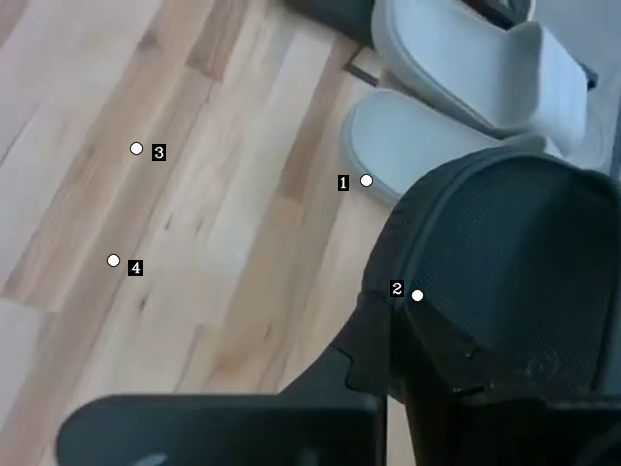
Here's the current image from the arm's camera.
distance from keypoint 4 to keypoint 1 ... 9.6 inches
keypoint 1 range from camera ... 11.5 inches
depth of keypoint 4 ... 15.4 inches
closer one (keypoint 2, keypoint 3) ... Keypoint 2
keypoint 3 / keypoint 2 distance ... 14.7 inches
